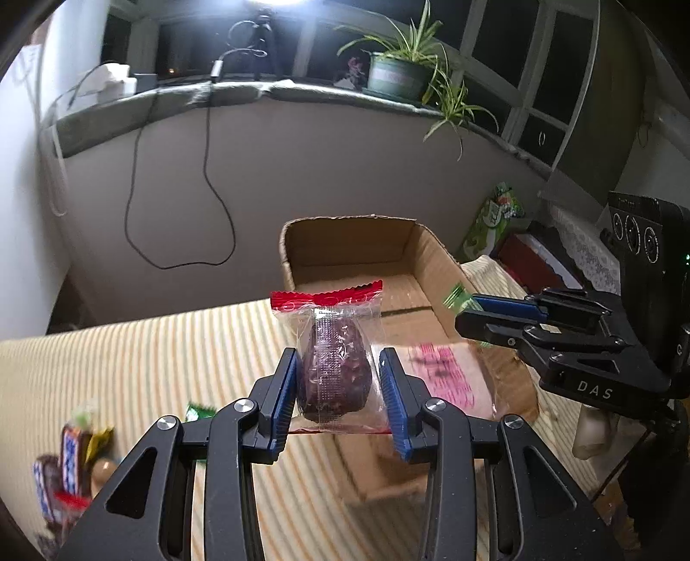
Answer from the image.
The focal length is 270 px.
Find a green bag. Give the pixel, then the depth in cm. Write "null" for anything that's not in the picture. column 492, row 225, 76 centimetres
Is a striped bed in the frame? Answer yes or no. Yes.
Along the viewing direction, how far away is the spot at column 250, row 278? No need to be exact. 62 centimetres.
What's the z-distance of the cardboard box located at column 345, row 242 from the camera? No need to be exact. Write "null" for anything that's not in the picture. 30 centimetres.
